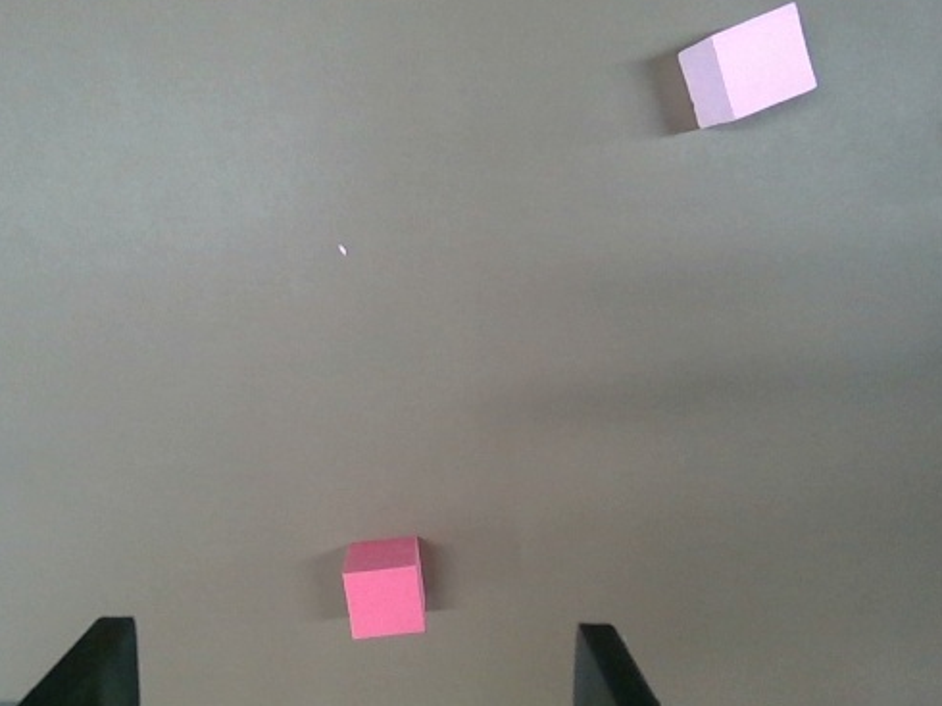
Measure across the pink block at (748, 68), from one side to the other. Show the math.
Physical span ≈ 5.9 cm
Edge pixels: (733, 27), (764, 108)
Span in the image = √((764 - 733)² + (108 - 27)²) = 87 px
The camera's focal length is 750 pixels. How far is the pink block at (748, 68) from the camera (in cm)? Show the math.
Depth = focal length · physical span / span in the image = 750 · 5.9 / 87 = 50.9 cm
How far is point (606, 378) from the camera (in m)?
0.62
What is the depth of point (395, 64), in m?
0.57
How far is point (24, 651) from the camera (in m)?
0.68
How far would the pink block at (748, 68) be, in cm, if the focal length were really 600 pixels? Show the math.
Depth = focal length · physical span / span in the image = 600 · 5.9 / 87 = 40.7 cm
